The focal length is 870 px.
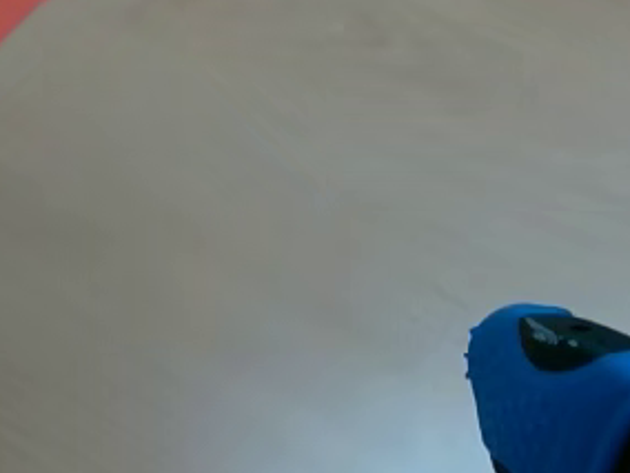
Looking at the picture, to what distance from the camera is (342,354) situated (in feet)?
0.873

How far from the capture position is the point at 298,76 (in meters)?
0.324

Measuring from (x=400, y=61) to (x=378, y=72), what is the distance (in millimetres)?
11

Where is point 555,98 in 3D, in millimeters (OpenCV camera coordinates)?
(87, -50, 338)

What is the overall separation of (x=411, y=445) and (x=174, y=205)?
10.7 cm

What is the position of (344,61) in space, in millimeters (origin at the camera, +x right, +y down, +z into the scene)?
(10, -64, 332)

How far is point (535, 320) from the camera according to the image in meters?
0.107

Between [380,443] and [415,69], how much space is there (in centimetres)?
14.8

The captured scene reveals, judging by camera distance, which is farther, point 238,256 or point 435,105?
point 435,105

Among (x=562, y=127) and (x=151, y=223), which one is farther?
(x=562, y=127)

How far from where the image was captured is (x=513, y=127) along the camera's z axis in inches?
12.88

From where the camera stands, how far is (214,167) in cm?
29.6

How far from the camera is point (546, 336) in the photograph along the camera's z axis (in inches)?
4.07

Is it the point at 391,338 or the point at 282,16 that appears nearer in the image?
the point at 391,338

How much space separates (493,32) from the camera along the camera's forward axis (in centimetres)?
35.2

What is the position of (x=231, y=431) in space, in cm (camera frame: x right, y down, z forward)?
(-2.4, 5.6, 24.6)

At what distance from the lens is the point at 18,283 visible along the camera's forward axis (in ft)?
0.853

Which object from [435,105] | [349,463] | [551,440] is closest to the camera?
[551,440]

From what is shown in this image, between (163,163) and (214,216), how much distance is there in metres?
0.027

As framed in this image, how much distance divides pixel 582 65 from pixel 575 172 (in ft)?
0.171

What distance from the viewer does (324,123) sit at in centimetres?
31.4

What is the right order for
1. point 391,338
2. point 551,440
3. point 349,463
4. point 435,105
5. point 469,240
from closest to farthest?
point 551,440
point 349,463
point 391,338
point 469,240
point 435,105

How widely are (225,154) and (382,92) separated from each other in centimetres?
6.5
